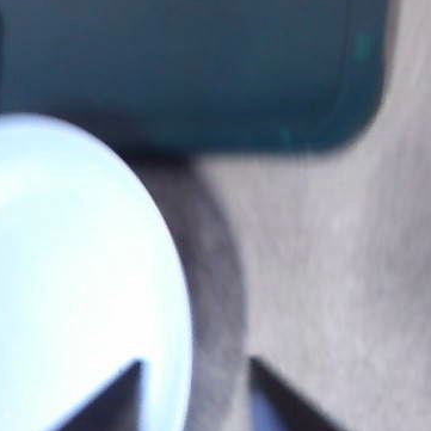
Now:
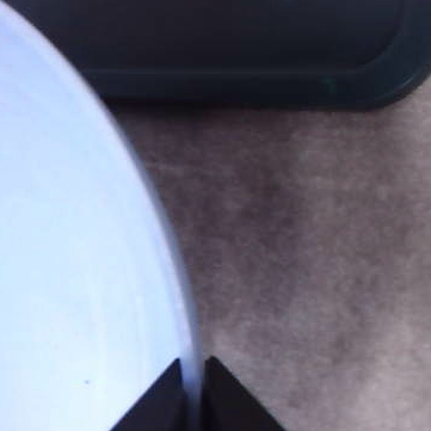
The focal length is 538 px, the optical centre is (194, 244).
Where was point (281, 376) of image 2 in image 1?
hidden
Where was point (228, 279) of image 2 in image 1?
[207, 306]
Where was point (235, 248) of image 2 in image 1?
[213, 278]
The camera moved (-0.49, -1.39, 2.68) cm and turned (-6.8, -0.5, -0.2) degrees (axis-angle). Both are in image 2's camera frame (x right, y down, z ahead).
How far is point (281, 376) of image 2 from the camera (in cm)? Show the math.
Same point in image 1: hidden, so can't triangulate
Estimated depth ≈ 18.5 cm
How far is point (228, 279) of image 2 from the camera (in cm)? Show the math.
Same point in image 1: (207, 306)
Lens distortion: small
Without the rotation = (207, 306) rotated by (6.8, 0.5, 0.2) degrees = (211, 242)
Shift in y = 242 - 279 = -37 px
Pixels from centre = 242 - 244 = -2 px
Depth = (focal length * move down - pixels from centre * move ahead) / shift = (538 * (-1.39) - (-2) * 2.68) / (-37) = (-747.82 - (-5.36)) / (-37) = -742.46 / (-37) = 20.1 cm
